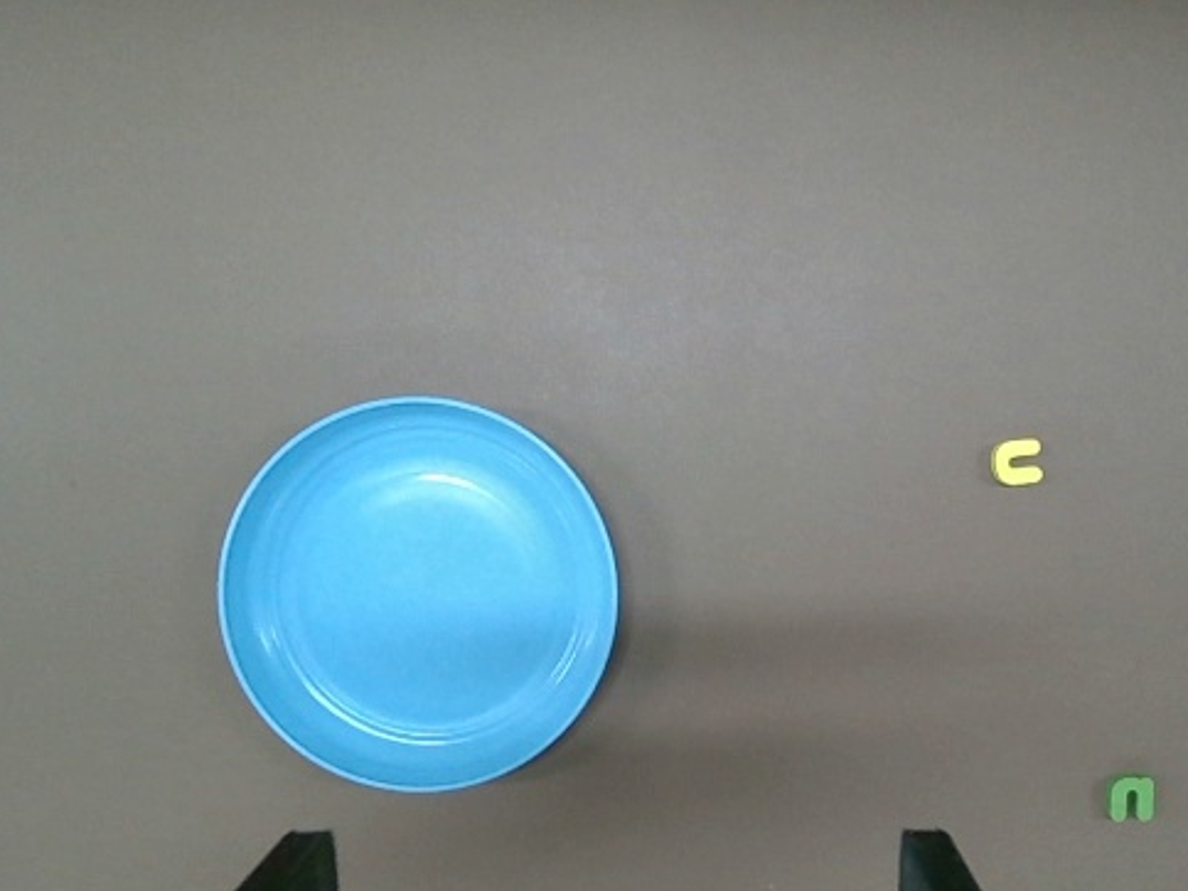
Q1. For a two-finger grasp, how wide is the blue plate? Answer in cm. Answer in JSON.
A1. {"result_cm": 19.7}

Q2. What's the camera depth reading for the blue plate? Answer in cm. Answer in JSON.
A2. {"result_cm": 49.1}

